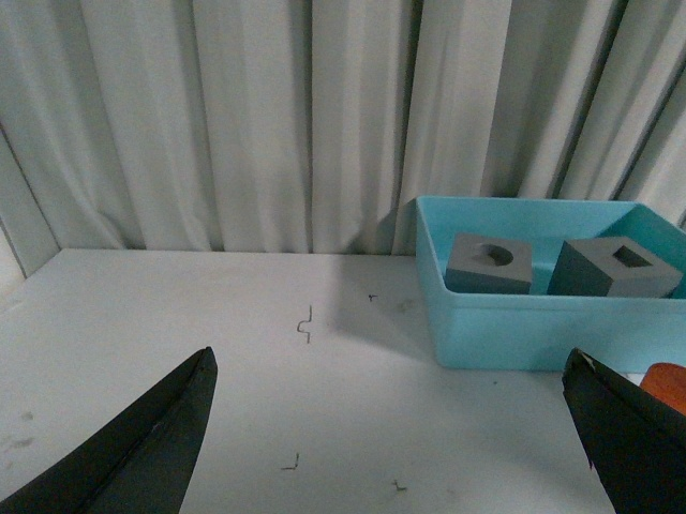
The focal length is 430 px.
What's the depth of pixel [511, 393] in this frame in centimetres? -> 42.9
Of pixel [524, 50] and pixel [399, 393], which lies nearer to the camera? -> pixel [399, 393]
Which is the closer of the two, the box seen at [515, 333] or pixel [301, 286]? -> box seen at [515, 333]
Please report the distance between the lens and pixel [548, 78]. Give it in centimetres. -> 51.8
